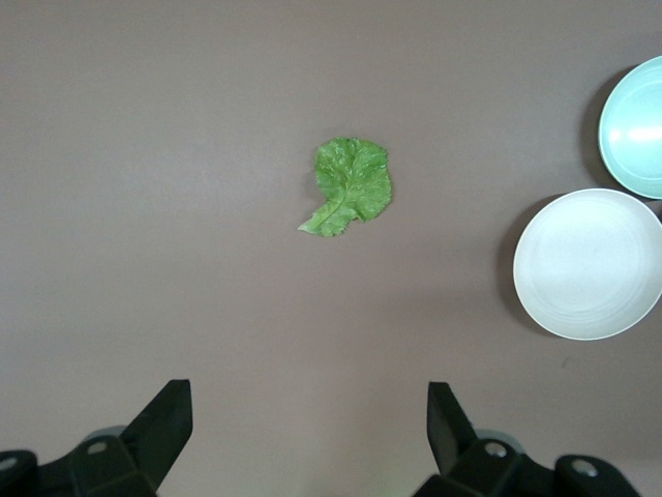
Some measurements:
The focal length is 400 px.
Query: the depth at the spot at (x=630, y=97)? (Unit: mm)
Result: 565
Query: quick q: the spot at (x=617, y=60) under 200 millimetres from the cam?
Result: no
Query: Let me check the distance from the spot at (x=79, y=183) to the spot at (x=469, y=49). (Unit: mm)
Result: 627
